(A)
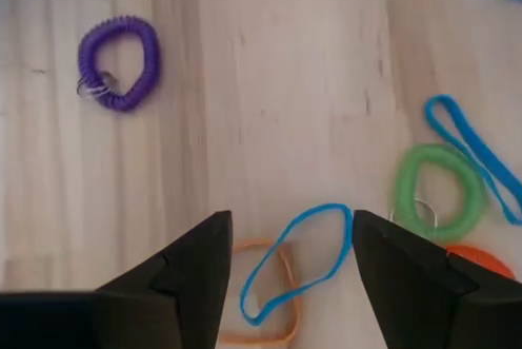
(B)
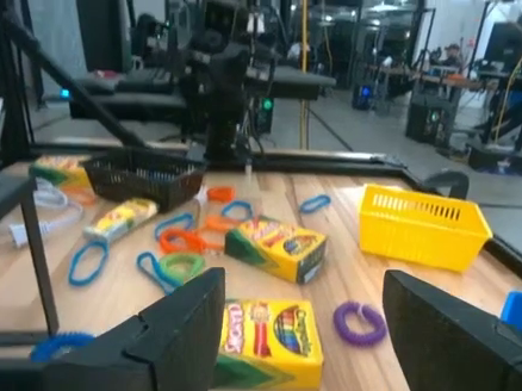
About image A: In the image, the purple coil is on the left.
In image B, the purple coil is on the right.
